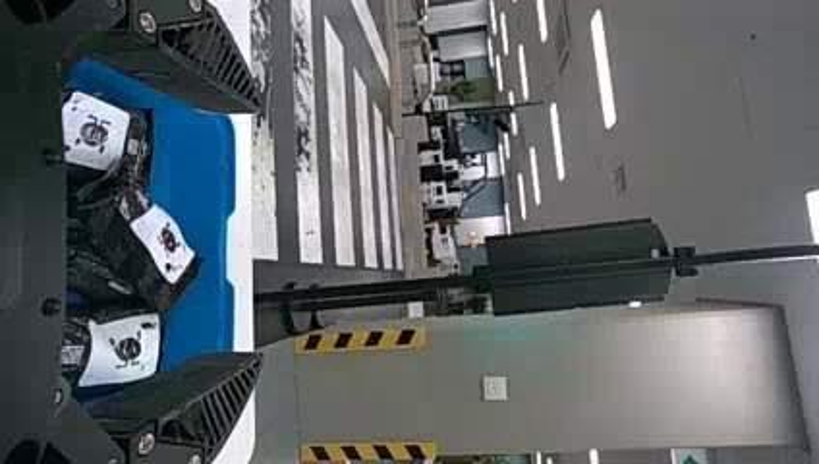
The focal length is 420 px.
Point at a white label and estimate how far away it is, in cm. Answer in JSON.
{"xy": [155, 227], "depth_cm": 37.5}
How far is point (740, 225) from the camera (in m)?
2.484
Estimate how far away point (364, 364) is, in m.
2.470
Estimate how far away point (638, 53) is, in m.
3.645
